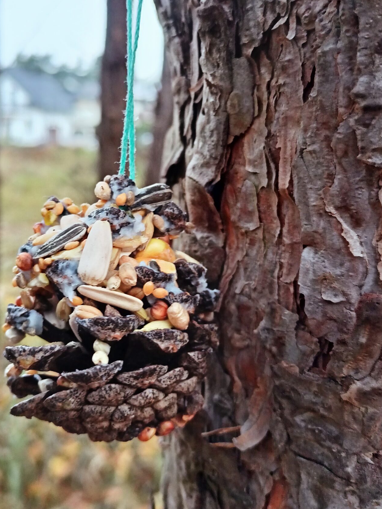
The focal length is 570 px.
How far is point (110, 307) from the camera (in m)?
0.145
